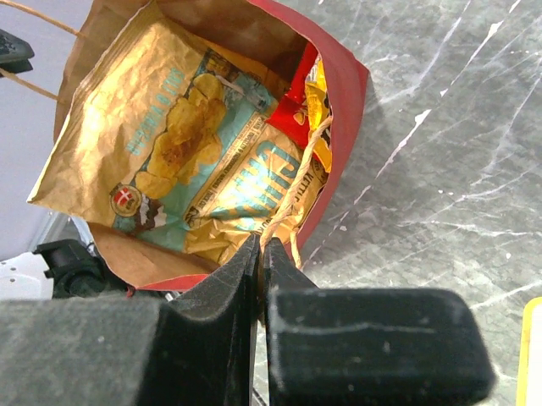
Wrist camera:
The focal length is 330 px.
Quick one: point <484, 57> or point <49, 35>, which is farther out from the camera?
point <49, 35>
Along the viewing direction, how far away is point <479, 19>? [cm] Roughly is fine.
38
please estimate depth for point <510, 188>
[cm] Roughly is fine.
35
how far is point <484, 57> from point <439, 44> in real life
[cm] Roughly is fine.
5
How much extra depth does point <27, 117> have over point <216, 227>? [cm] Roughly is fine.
22
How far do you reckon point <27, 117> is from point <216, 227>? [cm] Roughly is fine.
48
